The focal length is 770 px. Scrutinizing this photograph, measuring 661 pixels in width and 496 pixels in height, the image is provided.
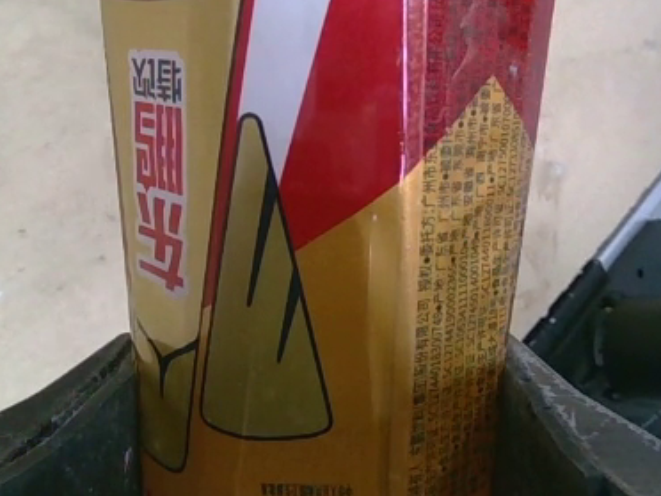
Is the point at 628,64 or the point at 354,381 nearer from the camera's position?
the point at 354,381

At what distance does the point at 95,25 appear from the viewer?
1.005 ft

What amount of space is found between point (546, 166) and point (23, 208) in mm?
306

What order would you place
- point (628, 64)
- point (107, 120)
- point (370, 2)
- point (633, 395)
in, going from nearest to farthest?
1. point (370, 2)
2. point (107, 120)
3. point (633, 395)
4. point (628, 64)

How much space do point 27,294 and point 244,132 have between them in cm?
21.8

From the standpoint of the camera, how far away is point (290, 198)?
0.320ft

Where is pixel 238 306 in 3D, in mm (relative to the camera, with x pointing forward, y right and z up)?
(103, -12, -8)

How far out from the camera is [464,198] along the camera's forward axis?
10.3 centimetres

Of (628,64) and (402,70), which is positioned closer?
(402,70)

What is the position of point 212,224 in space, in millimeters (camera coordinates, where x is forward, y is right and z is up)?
(101, -15, 3)

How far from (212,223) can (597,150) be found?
0.446 meters

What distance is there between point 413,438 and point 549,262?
1.227 feet

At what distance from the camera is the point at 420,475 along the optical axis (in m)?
0.111

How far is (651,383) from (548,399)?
364mm

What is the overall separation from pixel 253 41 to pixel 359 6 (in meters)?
0.014

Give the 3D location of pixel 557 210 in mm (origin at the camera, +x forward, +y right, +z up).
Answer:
(470, 141, 23)

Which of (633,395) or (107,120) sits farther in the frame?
(633,395)

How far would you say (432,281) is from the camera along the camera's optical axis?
0.104m

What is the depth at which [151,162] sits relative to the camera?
10.4cm

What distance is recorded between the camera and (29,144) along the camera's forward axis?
0.290m

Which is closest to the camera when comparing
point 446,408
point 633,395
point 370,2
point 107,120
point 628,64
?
point 370,2

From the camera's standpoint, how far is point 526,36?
10.4 cm

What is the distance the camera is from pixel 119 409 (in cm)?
11.7
